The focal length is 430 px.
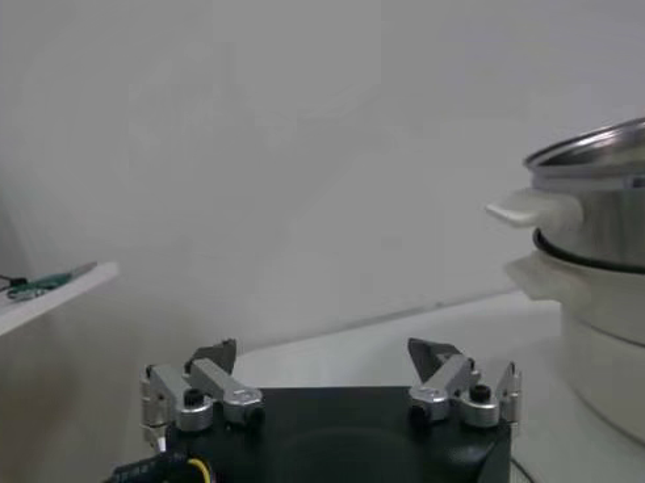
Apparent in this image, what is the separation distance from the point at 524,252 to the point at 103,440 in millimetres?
817

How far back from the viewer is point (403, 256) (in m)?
0.672

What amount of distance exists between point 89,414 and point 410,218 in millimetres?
685

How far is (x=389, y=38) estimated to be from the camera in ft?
1.979

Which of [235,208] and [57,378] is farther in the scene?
[57,378]

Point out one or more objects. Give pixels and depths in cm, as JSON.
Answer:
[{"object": "steamer", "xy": [639, 171], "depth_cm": 26.3}]

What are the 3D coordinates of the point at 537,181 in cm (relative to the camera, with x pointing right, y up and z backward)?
(17.2, 4.8, -35.4)

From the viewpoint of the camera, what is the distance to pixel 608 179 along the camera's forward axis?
28.0 cm

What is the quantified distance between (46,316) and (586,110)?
3.025ft

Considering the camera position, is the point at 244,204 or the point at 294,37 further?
the point at 244,204

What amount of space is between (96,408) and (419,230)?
0.668 metres

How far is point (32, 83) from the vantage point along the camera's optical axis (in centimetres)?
65.4

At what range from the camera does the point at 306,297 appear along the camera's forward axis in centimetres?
69.9

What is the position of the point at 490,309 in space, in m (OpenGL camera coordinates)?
(0.241, -0.098, -0.632)

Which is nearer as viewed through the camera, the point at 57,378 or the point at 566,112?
the point at 566,112

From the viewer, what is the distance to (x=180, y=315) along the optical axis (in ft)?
2.372

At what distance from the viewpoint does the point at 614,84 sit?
597 millimetres

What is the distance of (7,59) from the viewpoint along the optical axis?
2.129ft
